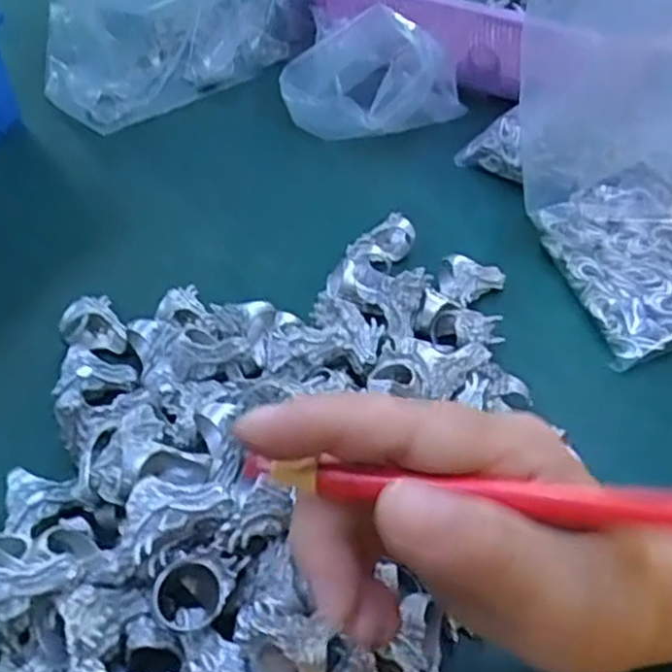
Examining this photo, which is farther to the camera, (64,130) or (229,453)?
(64,130)

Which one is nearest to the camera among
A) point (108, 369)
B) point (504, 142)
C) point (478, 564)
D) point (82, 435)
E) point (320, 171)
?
point (478, 564)

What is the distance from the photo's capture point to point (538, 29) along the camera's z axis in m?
0.47

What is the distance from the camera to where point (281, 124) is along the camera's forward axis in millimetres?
558

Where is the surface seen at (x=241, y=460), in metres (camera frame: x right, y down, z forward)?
(-0.038, 0.050, 0.299)

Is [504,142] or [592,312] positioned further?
[504,142]

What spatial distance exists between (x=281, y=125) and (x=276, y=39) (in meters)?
0.12

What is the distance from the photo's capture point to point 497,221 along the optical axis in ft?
1.51

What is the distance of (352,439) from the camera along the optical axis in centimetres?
17.7

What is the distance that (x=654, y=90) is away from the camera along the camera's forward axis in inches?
18.82

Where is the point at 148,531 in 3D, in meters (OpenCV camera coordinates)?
(-0.067, 0.070, 0.266)

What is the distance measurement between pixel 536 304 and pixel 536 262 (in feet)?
0.12

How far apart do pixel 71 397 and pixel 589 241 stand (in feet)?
0.96

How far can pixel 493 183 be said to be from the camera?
497 mm

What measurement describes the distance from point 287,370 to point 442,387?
74 millimetres

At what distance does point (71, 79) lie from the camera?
58.5cm

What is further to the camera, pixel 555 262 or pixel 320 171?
pixel 320 171

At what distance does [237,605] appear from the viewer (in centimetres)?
27.7

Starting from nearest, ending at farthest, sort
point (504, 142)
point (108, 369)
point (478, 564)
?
point (478, 564)
point (108, 369)
point (504, 142)

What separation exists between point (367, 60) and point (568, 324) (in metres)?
0.27

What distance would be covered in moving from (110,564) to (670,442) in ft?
0.88

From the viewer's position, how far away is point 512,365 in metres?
0.38

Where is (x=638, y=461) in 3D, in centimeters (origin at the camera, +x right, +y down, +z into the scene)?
(15.2, 6.3, 36.4)
